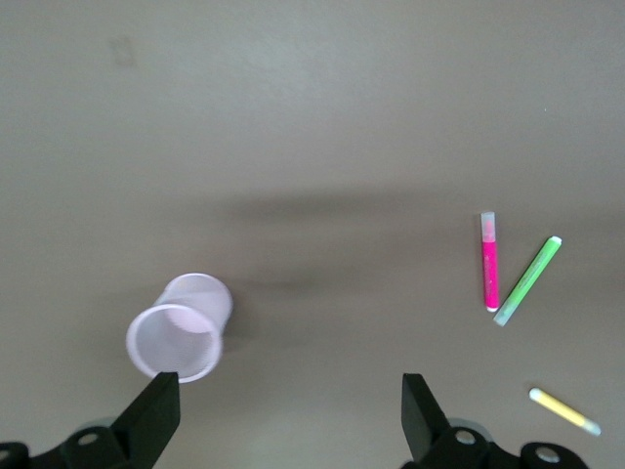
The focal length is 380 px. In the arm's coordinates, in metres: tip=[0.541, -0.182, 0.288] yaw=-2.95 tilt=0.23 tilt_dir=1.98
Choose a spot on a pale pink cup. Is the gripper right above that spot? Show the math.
Pale pink cup: pixel (181, 327)
Where the gripper would land: (293, 214)
Gap right in the picture ≈ -0.144 m
Gap up in the picture ≈ -0.135 m
Picture right, in the arm's axes = (cos(yaw), sin(yaw)) = (cos(-2.95), sin(-2.95)) = (-0.982, -0.190)
Picture up, in the arm's axes = (-sin(yaw), cos(yaw)) = (0.190, -0.982)
Move = gap right × picture right + gap up × picture up = -0.144 × (-0.982, -0.190) + (-0.135) × (0.190, -0.982) = (0.116, 0.160) m
Goal = tip + move = (0.541, -0.182) + (0.116, 0.160) = (0.657, -0.022) m
Length of the move = √(0.116² + 0.160²) = 0.198 m
Lined up (within 0.02 m)? 0.198 ≥ 0.02, so no
